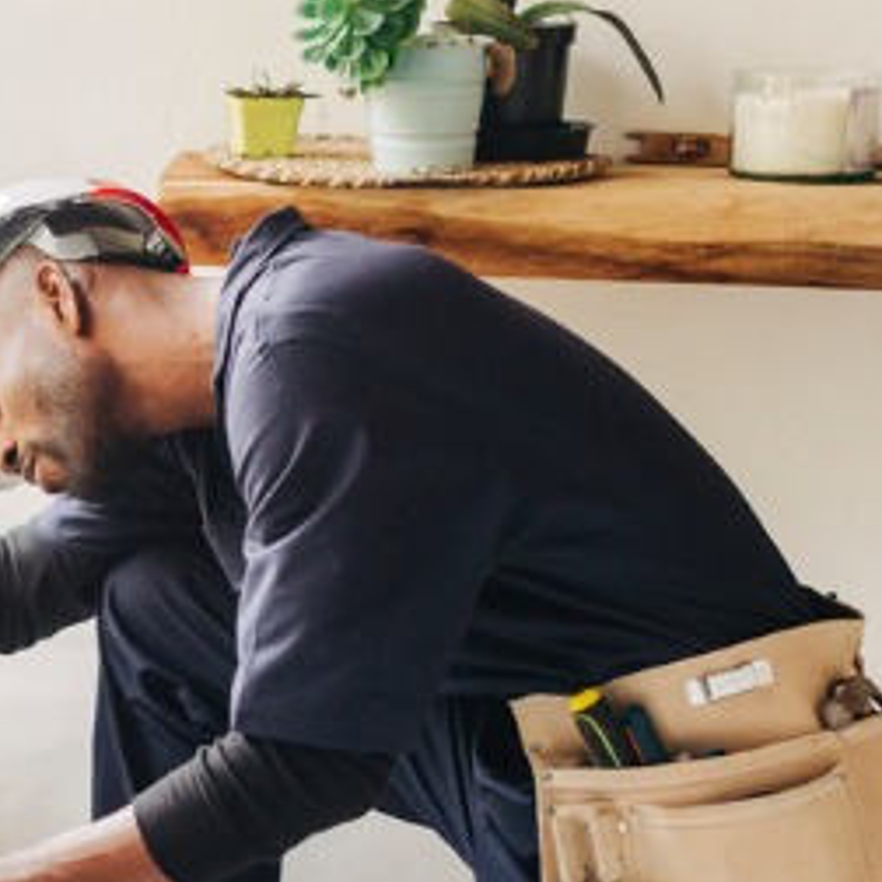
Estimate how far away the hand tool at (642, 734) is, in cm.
174.7
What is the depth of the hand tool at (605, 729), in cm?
174.3
